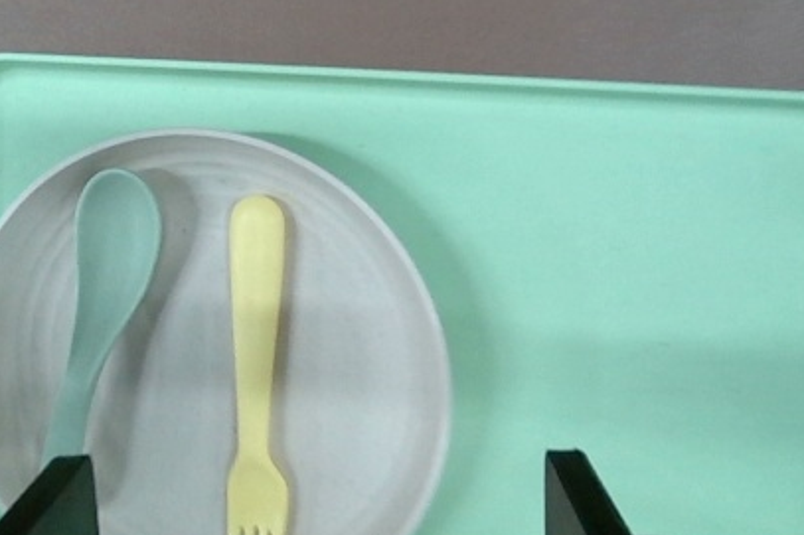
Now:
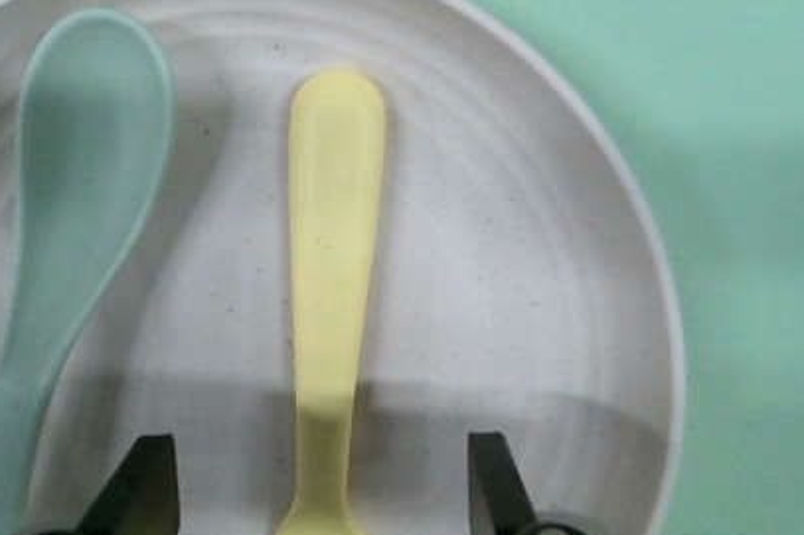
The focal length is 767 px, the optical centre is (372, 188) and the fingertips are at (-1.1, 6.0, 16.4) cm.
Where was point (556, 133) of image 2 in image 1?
[376, 235]
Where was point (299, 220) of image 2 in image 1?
[235, 285]
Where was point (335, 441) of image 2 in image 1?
[260, 418]
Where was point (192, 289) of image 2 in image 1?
[178, 323]
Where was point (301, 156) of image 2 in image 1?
[235, 247]
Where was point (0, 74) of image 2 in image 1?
[64, 202]
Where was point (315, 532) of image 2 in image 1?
[251, 471]
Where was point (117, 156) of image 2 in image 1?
[131, 248]
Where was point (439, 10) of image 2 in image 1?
[303, 169]
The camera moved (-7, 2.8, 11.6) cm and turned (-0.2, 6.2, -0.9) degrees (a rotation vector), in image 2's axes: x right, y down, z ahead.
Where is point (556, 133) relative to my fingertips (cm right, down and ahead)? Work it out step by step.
In image 1: (376, 235)
Lens distortion: small
With the camera's turn undone = (376, 235) rotated by (0.2, -6.2, 0.9) degrees = (292, 232)
Parallax in x = 292 - 556 = -264 px
Pixels from centre = 292 - 372 = -80 px
Depth = (focal length * move right - pixels from centre * move ahead) / parallax = (767 * (-7) - (-80) * 11.6) / (-264) = (-5369 - (-928)) / (-264) = -4441 / (-264) = 16.8 cm
Right of the camera = (x - centre x) * depth / focal length = (556 - 372) * 16.8 / 767 = 4.0 cm
Down from the camera = (y - centre y) * depth / focal length = (133 - 188) * 16.8 / 767 = -1.2 cm
From the fingertips = (right, down, depth) - fingertips = (4.0, -1.2, 16.8) - (-1.1, 6.0, 16.4) = (5.1, -7.2, 0.4) cm
Between the fingers? no
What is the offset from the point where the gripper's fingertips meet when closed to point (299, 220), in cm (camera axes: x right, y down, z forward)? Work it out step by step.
In image 1: (235, 285)
Lens distortion: small
With the camera's turn undone = (235, 285) rotated by (0.2, -6.2, 0.9) degrees = (146, 282)
Parallax in x = 146 - 299 = -153 px
Pixels from centre = 146 - 372 = -226 px
Depth = (focal length * move right - pixels from centre * move ahead) / parallax = (767 * (-7) - (-226) * 11.6) / (-153) = (-5369 - (-2621.6)) / (-153) = -2747.4 / (-153) = 18.0 cm
Right of the camera = (x - centre x) * depth / focal length = (299 - 372) * 18.0 / 767 = -1.7 cm
Down from the camera = (y - centre y) * depth / focal length = (220 - 188) * 18.0 / 767 = 0.8 cm
From the fingertips = (right, down, depth) - fingertips = (-1.7, 0.8, 18.0) - (-1.1, 6.0, 16.4) = (-0.6, -5.2, 1.6) cm
Between the fingers? no
